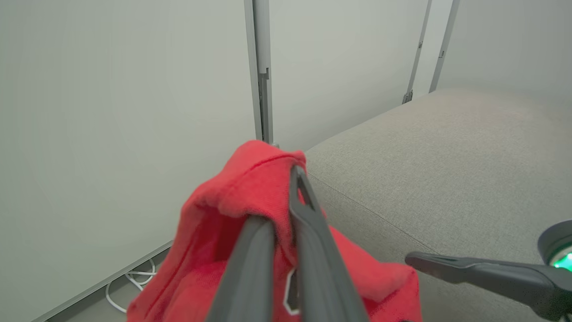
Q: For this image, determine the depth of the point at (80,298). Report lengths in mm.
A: 589mm
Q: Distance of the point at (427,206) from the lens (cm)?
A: 40.9cm
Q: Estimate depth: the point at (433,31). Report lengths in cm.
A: 115.7cm
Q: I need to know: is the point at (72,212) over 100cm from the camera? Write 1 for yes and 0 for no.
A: 0
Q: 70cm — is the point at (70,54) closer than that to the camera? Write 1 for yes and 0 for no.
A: 1
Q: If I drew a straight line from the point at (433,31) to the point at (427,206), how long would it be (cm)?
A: 115.0cm
